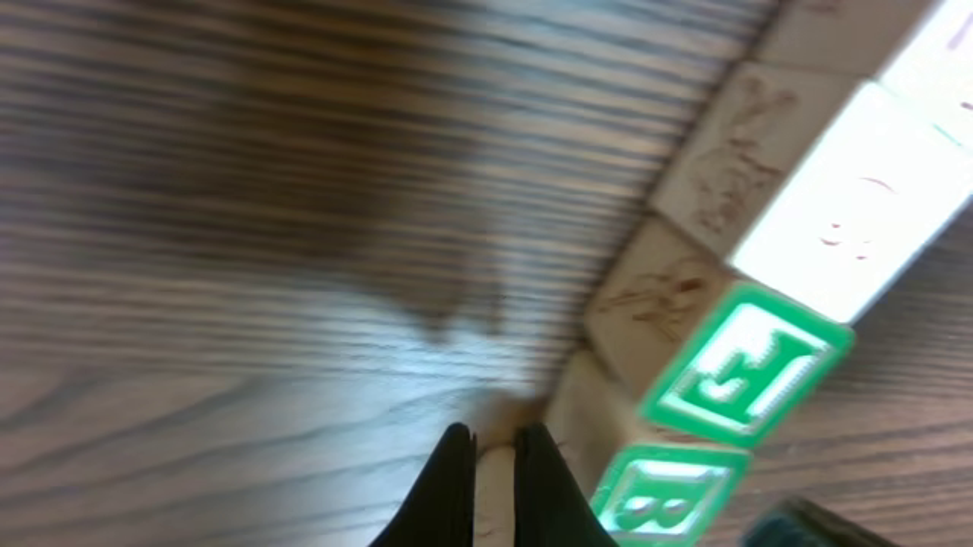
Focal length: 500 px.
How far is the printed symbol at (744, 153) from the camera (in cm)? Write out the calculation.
Actual span ≈ 2.4 cm
Opposite edges: (707, 230), (775, 92)
Span in the image = √((775 - 707)² + (230 - 92)²) = 154 px
Distance from the camera = focal length × actual span / span in the image = 500 × 2.4 / 154 = 7.8 cm
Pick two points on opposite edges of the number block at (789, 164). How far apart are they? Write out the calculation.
Actual span ≈ 4.1 cm
Opposite edges: (712, 107), (913, 256)
Span in the image = √((913 - 712)² + (256 - 107)²) = 250 px
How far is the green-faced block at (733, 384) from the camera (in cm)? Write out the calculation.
Actual span ≈ 2.9 cm
Opposite edges: (692, 433), (800, 307)
Span in the image = √((800 - 692)² + (433 - 307)²) = 166 px
Distance from the camera = focal length × actual span / span in the image = 500 × 2.9 / 166 = 8.7 cm
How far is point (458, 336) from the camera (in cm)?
11.1
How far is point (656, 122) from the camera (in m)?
0.095
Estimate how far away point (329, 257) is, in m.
0.097
